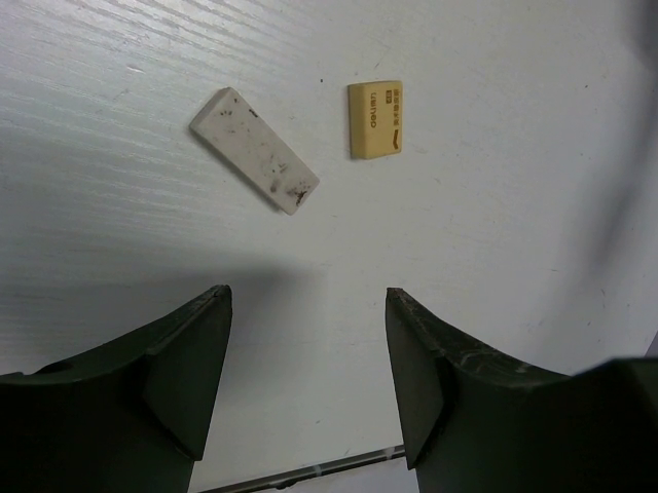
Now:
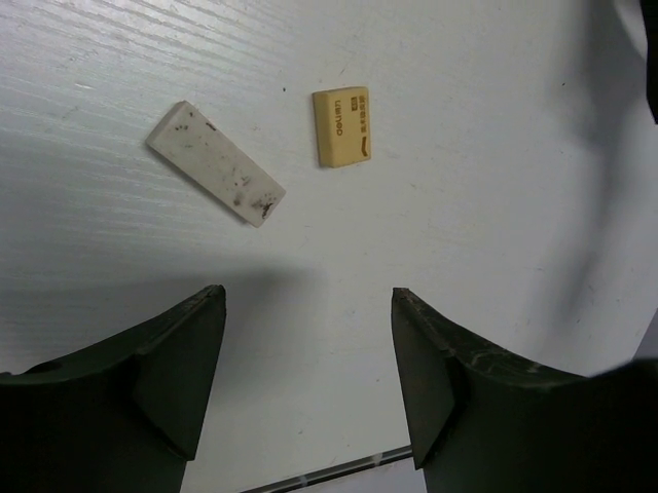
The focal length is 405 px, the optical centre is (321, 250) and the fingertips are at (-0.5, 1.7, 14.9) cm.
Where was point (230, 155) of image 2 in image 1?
[270, 142]
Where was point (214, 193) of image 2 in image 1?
[252, 179]
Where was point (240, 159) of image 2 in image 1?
[278, 147]
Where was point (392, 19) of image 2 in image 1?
[426, 15]
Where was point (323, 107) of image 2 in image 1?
[359, 99]
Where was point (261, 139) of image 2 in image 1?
[298, 128]
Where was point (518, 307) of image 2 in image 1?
[532, 308]
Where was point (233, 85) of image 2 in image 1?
[274, 74]
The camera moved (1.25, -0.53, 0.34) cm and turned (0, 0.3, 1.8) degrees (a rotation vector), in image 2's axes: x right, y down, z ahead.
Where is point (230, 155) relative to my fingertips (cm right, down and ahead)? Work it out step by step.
Match in image 1: (270, 142)
Lens distortion: small
Corrected for the turn = (270, 142) rotated by (0, -0.3, -1.8) degrees = (264, 144)
Disparity in x = 264 - 230 = 34 px
Pixels from centre = 264 - 321 = -57 px
Depth = (focal length × move right - pixels from centre × move ahead) / disparity = (405 × 1.25 - (-57) × 0.34) / 34 = (506.25 - (-19.38)) / 34 = 525.63 / 34 = 15.5 cm
Right of the camera = (x - centre x) × depth / focal length = (230 - 321) × 15.5 / 405 = -3.5 cm
Down from the camera = (y - centre y) × depth / focal length = (155 - 250) × 15.5 / 405 = -3.6 cm
From the fingertips = (right, down, depth) - fingertips = (-3.5, -3.6, 15.5) - (-0.5, 1.7, 14.9) = (-3.0, -5.3, 0.6) cm
Between the fingers? no
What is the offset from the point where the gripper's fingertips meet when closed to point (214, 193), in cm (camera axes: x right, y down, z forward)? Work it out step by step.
Match in image 1: (252, 179)
Lens distortion: small
Corrected for the turn = (252, 179) rotated by (0, -0.3, -1.8) degrees = (248, 181)
Disparity in x = 248 - 214 = 34 px
Pixels from centre = 248 - 321 = -73 px
Depth = (focal length × move right - pixels from centre × move ahead) / disparity = (405 × 1.25 - (-73) × 0.34) / 34 = (506.25 - (-24.82)) / 34 = 531.07 / 34 = 15.6 cm
Right of the camera = (x - centre x) × depth / focal length = (214 - 321) × 15.6 / 405 = -4.1 cm
Down from the camera = (y - centre y) × depth / focal length = (193 - 250) × 15.6 / 405 = -2.2 cm
From the fingertips = (right, down, depth) - fingertips = (-4.1, -2.2, 15.6) - (-0.5, 1.7, 14.9) = (-3.6, -3.9, 0.7) cm
Between the fingers? no
